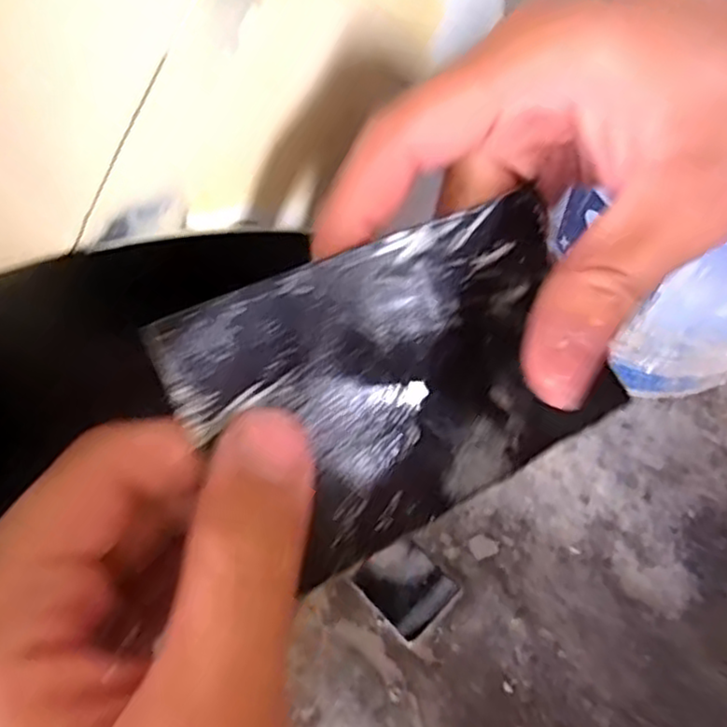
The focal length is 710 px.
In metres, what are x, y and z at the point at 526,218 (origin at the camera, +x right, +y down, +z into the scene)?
(0.046, -0.041, 0.198)

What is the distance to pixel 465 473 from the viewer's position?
7.22 inches

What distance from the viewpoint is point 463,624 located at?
2.205 ft

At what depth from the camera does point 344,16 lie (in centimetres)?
18.7

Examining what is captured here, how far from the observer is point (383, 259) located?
173mm

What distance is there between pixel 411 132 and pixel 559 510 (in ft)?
1.953

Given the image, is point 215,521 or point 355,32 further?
point 355,32

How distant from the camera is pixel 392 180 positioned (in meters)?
0.174

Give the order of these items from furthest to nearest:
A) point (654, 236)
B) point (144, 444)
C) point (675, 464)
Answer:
1. point (675, 464)
2. point (654, 236)
3. point (144, 444)

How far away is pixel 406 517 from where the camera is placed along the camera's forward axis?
6.89 inches

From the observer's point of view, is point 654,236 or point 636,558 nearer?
point 654,236

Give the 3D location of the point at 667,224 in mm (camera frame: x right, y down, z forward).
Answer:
(74, -34, 172)

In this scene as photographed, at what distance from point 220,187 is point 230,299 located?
3.5cm

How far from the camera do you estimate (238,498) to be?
14.3 cm

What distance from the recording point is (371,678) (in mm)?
655

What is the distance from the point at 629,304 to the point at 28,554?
0.463 feet

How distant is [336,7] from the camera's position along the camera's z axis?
18.1cm

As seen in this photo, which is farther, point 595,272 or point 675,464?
point 675,464

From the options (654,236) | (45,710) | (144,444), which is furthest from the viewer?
(654,236)

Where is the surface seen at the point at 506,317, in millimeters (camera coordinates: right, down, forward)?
(40, -13, 198)

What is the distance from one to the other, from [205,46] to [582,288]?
0.339 feet

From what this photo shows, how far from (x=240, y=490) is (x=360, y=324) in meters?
0.051

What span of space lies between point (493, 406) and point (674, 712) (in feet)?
1.903
